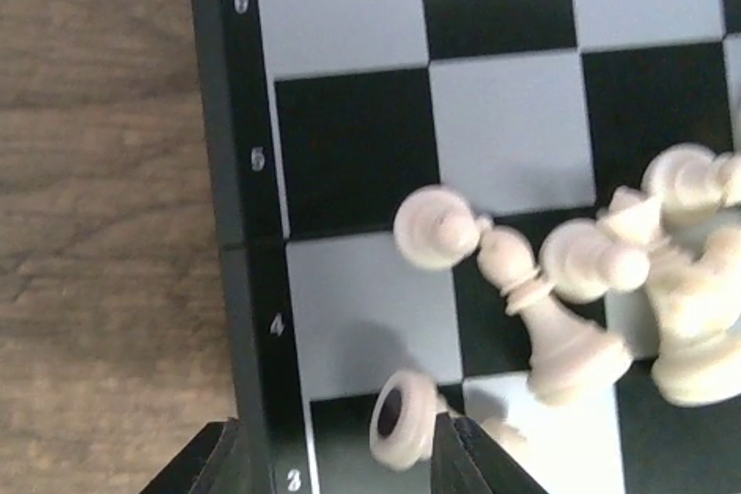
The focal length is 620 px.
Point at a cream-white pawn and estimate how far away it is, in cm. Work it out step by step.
Pixel: (578, 359)
Edge pixels: (479, 264), (600, 389)
Size in pixels = sqrt((600 - 479)^2 + (389 - 264)^2) = 174 px
Actual size: about 3.2 cm
Depth = focal length * actual size / size in pixels = 620 * 3.2 / 174 = 11.4 cm
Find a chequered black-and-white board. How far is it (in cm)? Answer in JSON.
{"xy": [505, 33], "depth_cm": 12.6}
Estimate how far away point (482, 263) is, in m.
0.121
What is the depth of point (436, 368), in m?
0.126
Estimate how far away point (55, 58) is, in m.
0.137
